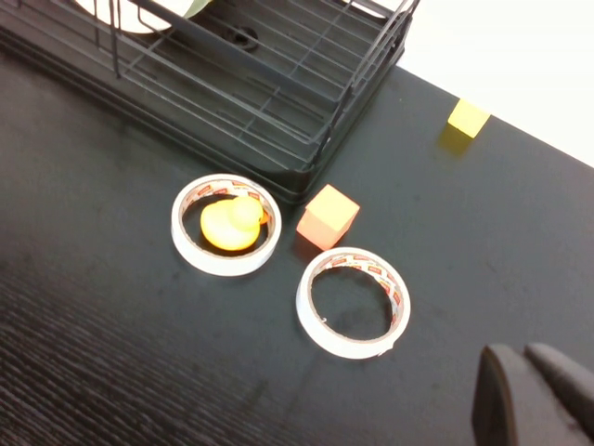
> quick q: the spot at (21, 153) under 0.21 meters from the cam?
Nope.
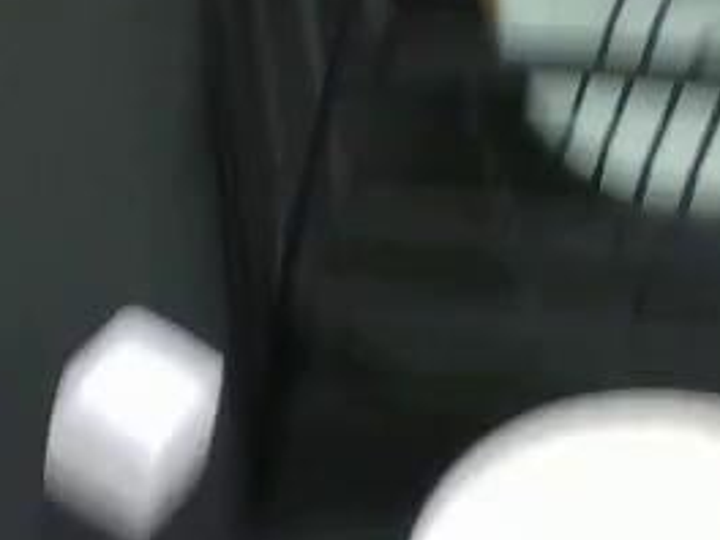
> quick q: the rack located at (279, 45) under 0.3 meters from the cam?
Nope.
